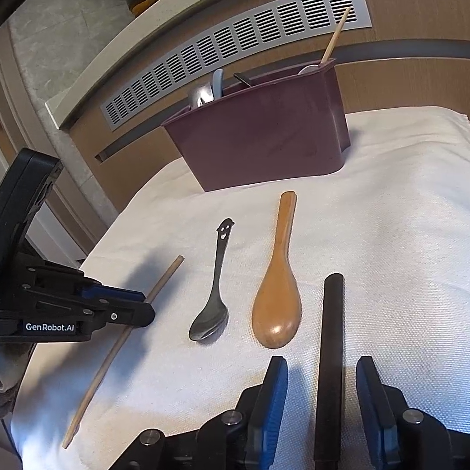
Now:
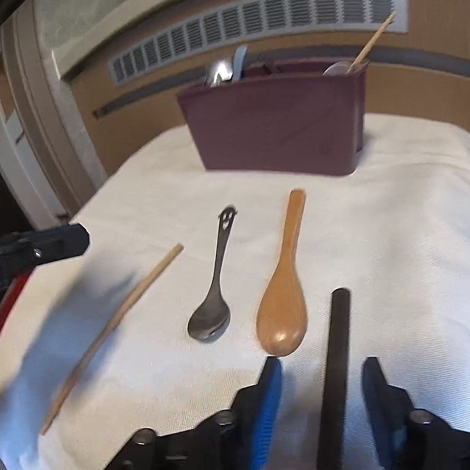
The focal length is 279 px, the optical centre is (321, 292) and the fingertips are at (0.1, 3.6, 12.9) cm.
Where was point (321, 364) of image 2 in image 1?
[316, 350]
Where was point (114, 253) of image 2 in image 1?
[123, 278]
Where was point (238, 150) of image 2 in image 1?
[229, 167]
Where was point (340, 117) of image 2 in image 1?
[317, 116]
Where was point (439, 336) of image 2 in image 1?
[439, 304]
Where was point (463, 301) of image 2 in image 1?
[462, 266]
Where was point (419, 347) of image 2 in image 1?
[418, 319]
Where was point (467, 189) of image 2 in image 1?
[455, 161]
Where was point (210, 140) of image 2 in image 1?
[204, 162]
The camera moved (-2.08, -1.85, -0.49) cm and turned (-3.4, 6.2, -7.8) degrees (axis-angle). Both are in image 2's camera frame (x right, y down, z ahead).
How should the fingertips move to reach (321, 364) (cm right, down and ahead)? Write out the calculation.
Match in image 1: (316, 350)
Lens distortion: small
Corrected for the turn = (316, 350) rotated by (3.4, -6.2, 7.8) degrees = (279, 330)
Shift in x = 279 - 321 = -42 px
Pixels from centre = 279 - 321 = -42 px
Depth = (focal length * move right - pixels from centre * move ahead) / shift = (279 * (-2.08) - (-42) * (-0.49)) / (-42) = (-580.32 - 20.58) / (-42) = -600.9 / (-42) = 14.3 cm
Right of the camera = (x - centre x) * depth / focal length = (321 - 321) * 14.3 / 279 = 0.0 cm
Down from the camera = (y - centre y) * depth / focal length = (364 - 292) * 14.3 / 279 = 3.7 cm
From the fingertips = (right, down, depth) - fingertips = (0.0, 3.7, 14.3) - (0.1, 3.6, 12.9) = (-0.1, 0.1, 1.4) cm
Would closing now pinch that exact spot? maybe
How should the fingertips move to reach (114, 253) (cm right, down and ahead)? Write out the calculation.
Match in image 1: (123, 278)
Lens distortion: too large to triangulate
Estimated depth ≈ 21.8 cm
Right of the camera ≈ -20.4 cm
Down from the camera ≈ -3.8 cm
From the fingertips = (right, down, depth) - fingertips = (-20.4, -3.8, 21.8) - (0.1, 3.6, 12.9) = (-20.5, -7.4, 8.9) cm
Would closing now pinch that exact spot? no
